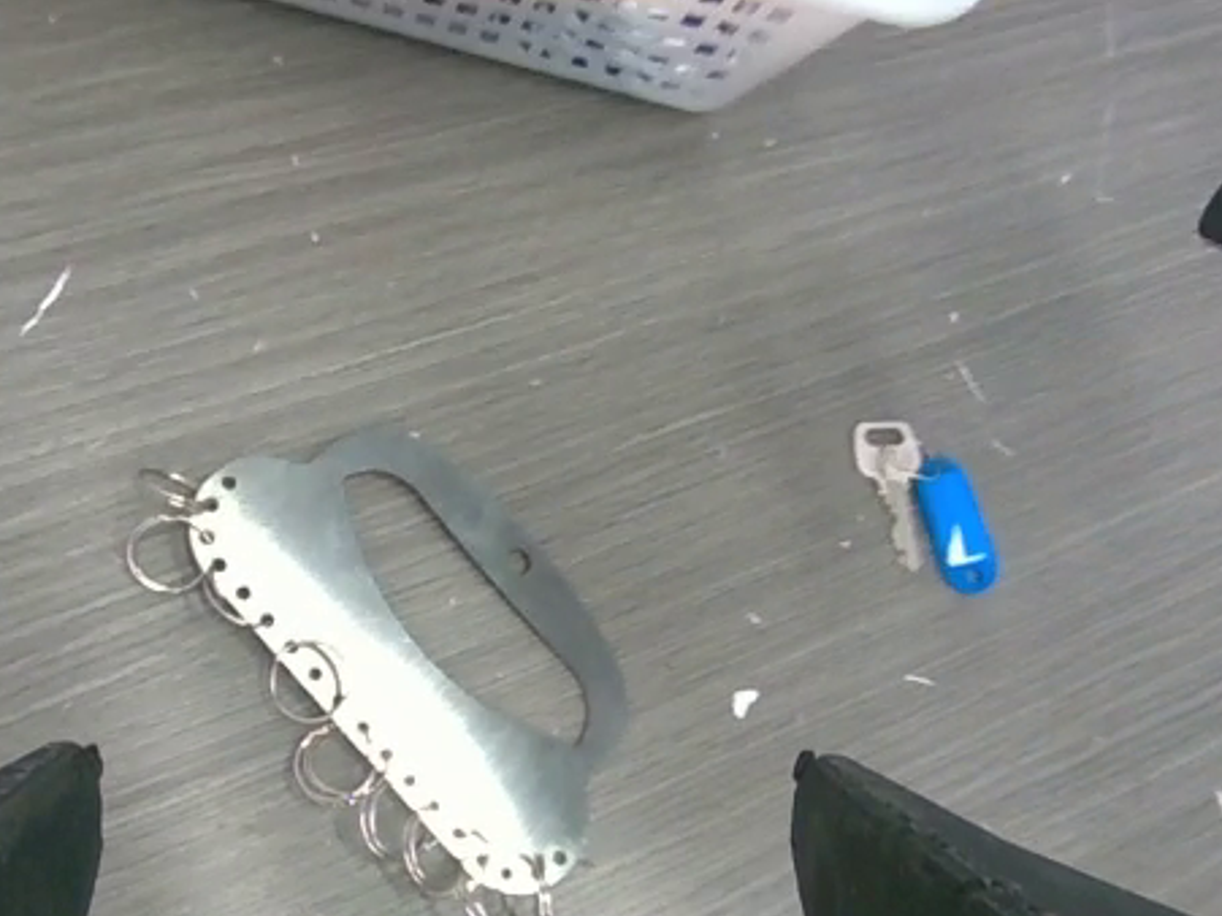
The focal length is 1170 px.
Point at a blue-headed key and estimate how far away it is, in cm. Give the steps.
Location: (946, 486)
Edge pixels: (933, 455), (978, 592)
Size in pixels = √((978 − 933)² + (592 − 455)²) = 144 px
Physical size ≈ 4.9 cm
Distance from the camera = focal length × physical size / size in pixels = 1170 × 4.9 / 144 = 39.8 cm
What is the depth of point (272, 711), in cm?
33.0
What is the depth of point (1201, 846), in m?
0.399
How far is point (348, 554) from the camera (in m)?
0.344
